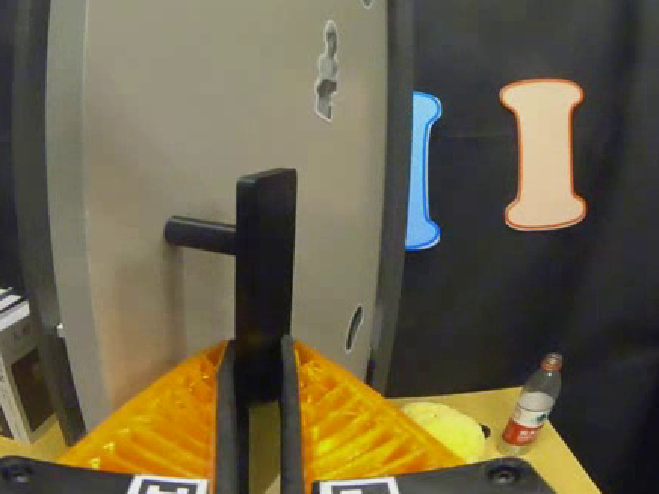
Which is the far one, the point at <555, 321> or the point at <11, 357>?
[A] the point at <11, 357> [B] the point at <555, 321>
B

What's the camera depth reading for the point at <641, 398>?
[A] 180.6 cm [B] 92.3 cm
B

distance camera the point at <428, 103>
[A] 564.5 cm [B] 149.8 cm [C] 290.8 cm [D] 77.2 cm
D

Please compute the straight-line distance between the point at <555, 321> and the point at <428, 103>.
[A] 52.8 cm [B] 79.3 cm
A

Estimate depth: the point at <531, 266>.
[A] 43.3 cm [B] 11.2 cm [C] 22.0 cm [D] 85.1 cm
D

